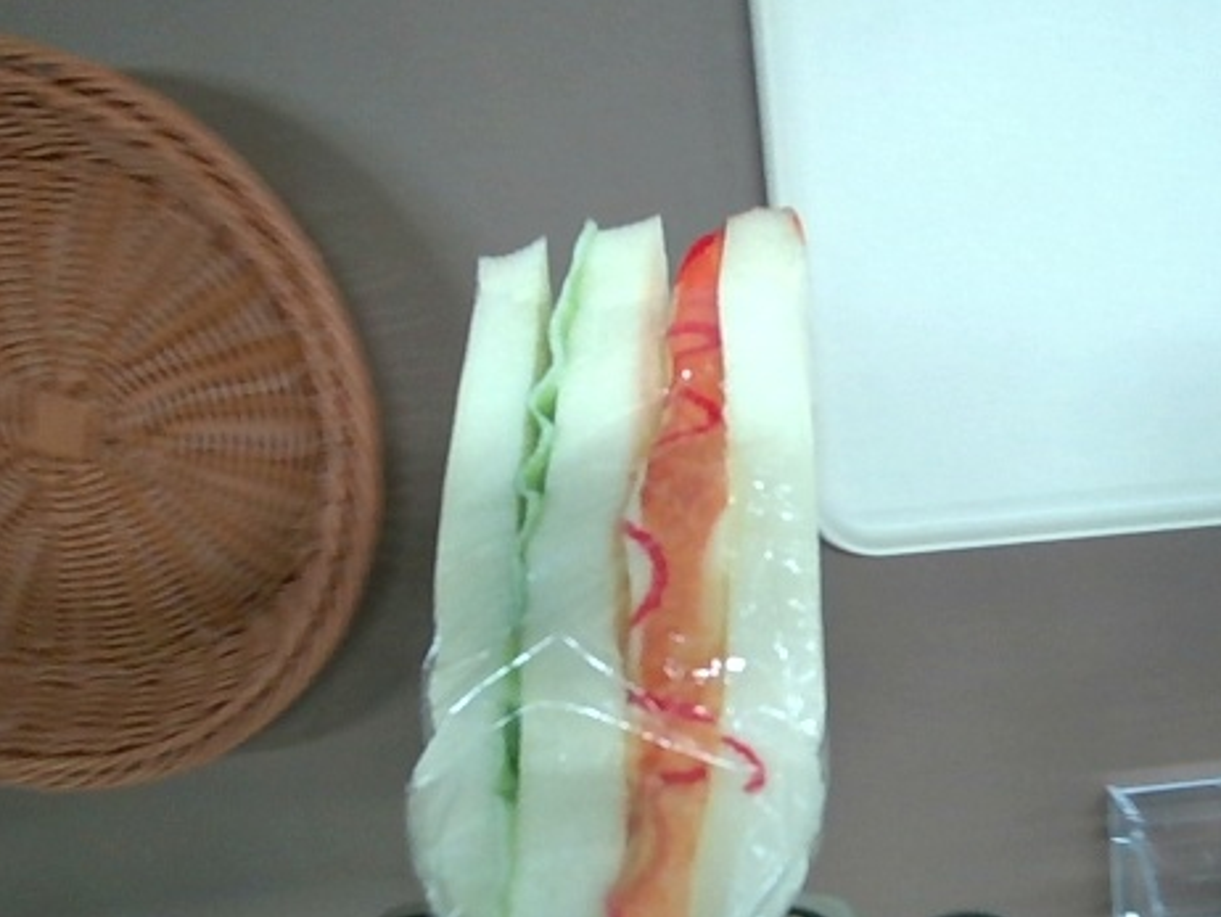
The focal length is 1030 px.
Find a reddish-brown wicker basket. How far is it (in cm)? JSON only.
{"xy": [99, 410], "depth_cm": 42.9}
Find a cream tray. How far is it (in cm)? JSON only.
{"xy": [1206, 183], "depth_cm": 41.5}
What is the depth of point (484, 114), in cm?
41.6
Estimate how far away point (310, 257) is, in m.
0.377
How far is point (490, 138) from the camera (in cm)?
41.8
